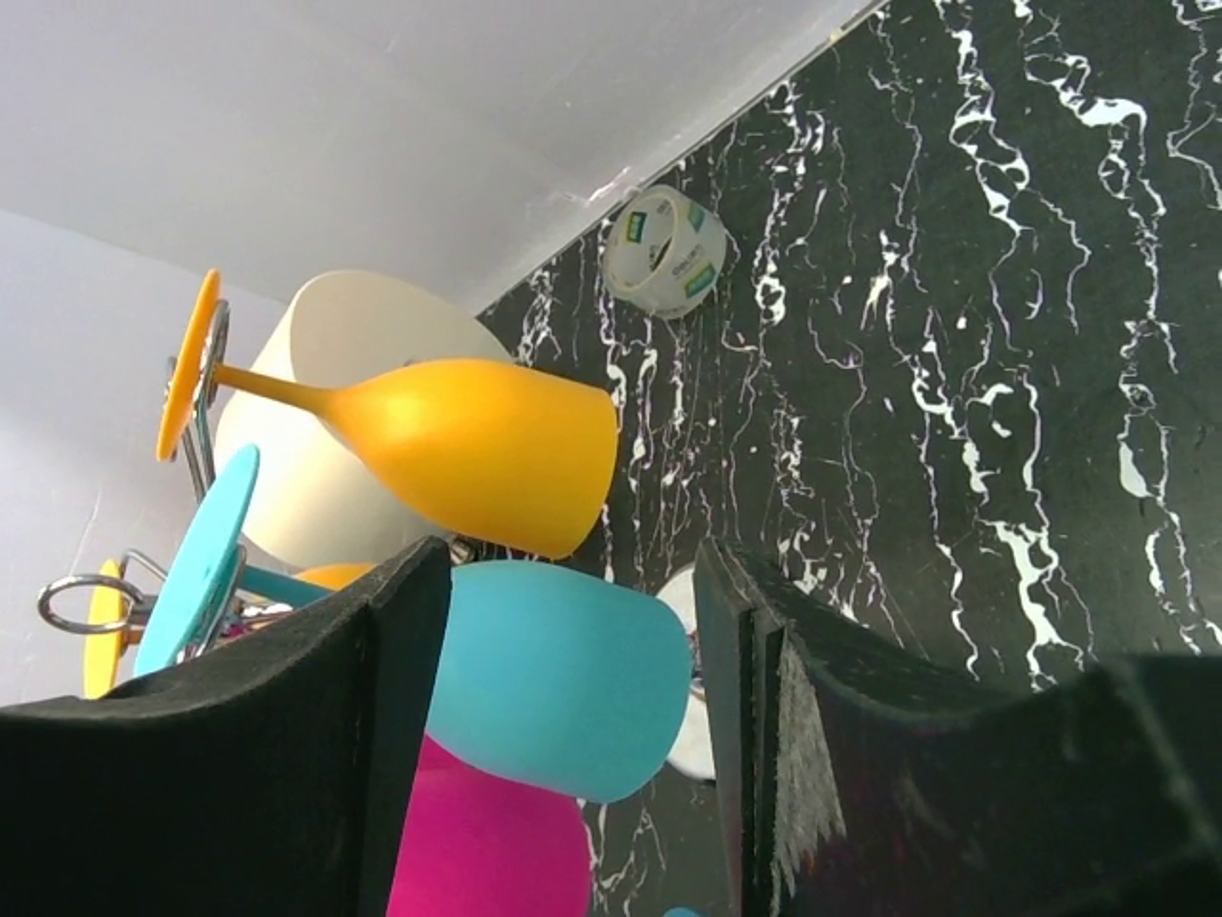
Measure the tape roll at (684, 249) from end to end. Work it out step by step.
True size ≈ 8.8 cm
Edge pixels: (637, 307), (690, 201)
Size in the image = √((690 - 637)² + (307 - 201)²) = 119 px
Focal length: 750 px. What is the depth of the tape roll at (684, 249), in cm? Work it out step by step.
Depth = focal length · true size / size in the image = 750 · 8.8 / 119 = 55.5 cm
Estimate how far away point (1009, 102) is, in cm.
42.1
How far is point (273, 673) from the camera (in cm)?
7.7
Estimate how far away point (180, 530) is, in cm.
78.4
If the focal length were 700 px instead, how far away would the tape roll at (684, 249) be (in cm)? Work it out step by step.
Depth = focal length · true size / size in the image = 700 · 8.8 / 119 = 51.8 cm
